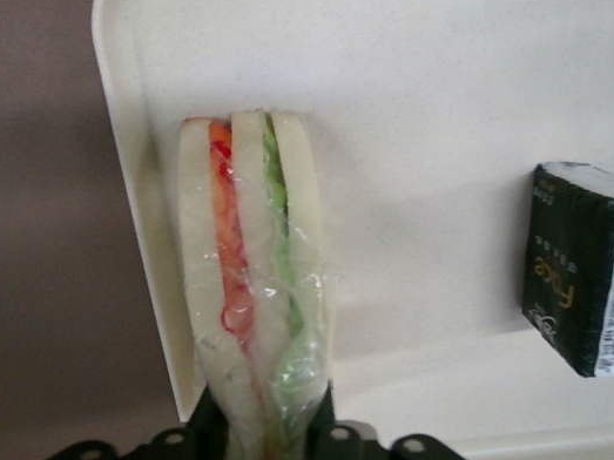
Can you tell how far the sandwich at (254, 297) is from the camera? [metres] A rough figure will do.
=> About 0.14 m
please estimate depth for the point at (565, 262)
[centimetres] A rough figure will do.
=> About 18 cm
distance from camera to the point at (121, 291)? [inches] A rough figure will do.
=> About 9 in
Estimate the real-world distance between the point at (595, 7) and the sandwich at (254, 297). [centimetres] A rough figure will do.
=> About 17 cm
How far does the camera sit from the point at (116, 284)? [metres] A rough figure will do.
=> About 0.21 m
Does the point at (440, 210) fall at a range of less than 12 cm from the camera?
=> No
